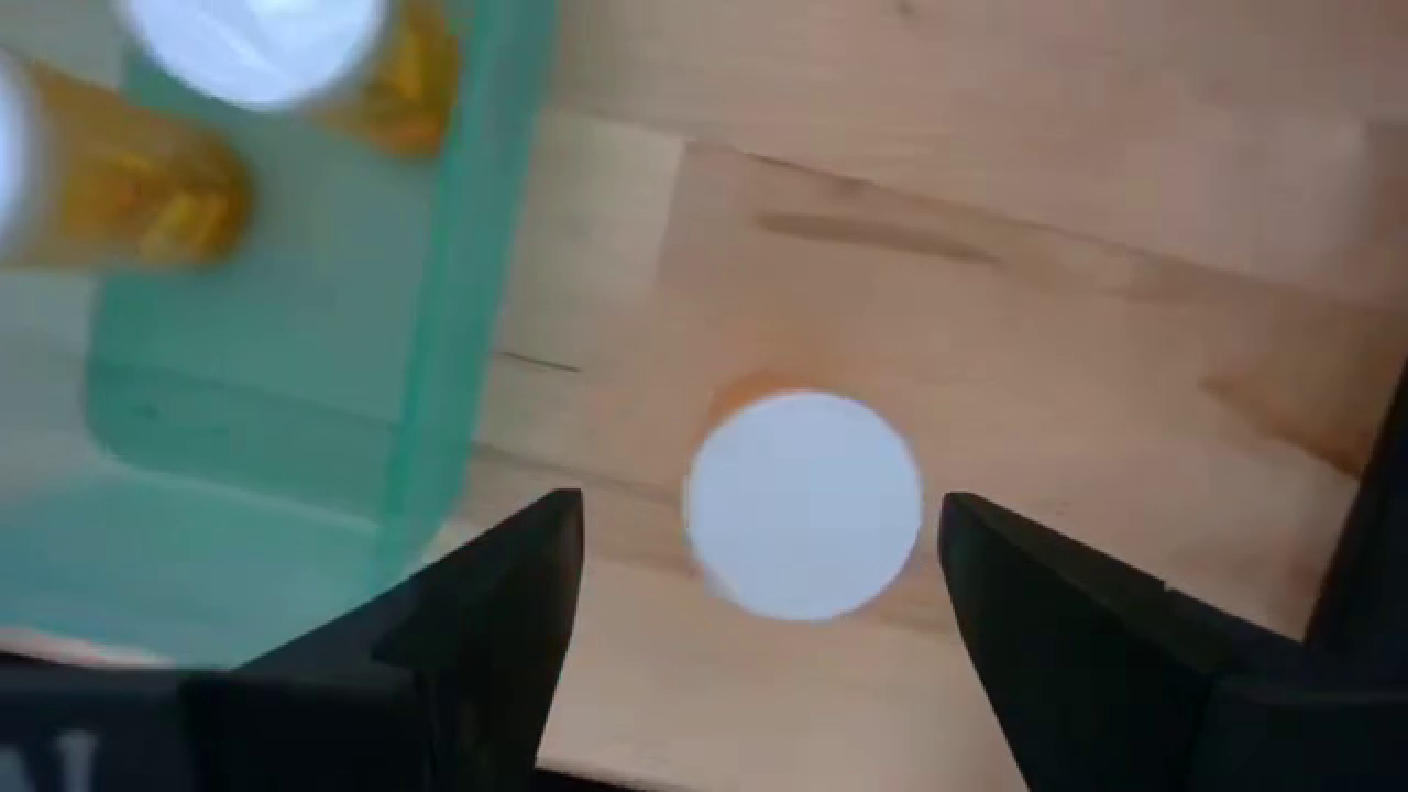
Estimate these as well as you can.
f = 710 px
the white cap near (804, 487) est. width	4.5 centimetres
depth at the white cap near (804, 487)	13.5 centimetres
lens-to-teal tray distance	20.3 centimetres
